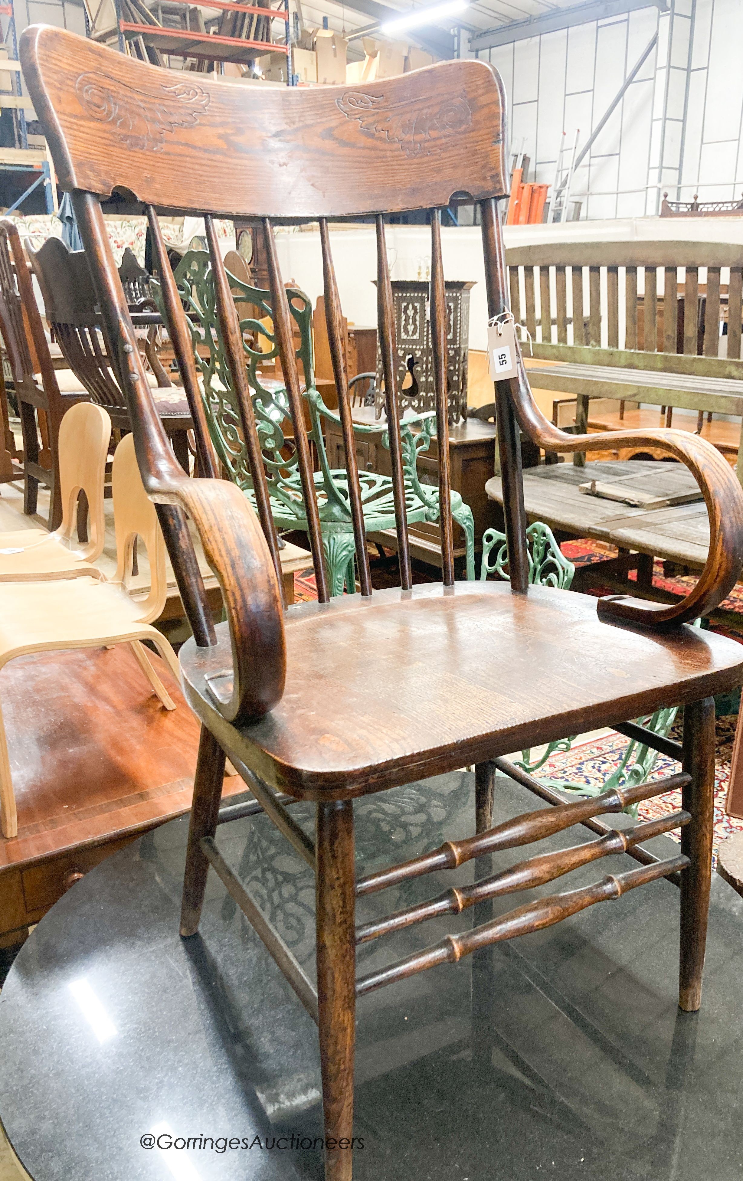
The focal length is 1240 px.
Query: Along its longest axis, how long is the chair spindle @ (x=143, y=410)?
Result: 50 cm
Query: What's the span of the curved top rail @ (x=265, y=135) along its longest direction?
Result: 55 cm
